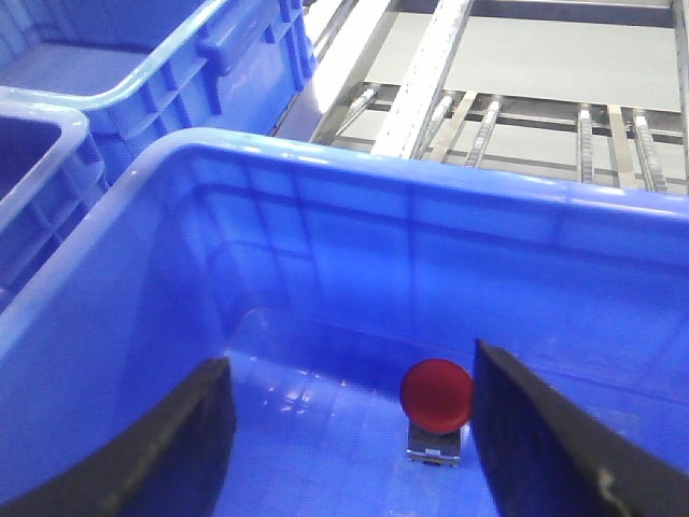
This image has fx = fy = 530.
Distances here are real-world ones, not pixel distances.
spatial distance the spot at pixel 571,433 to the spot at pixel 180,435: 6.0 cm
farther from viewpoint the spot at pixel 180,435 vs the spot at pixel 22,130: the spot at pixel 22,130
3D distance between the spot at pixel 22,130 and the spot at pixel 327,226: 20.1 cm
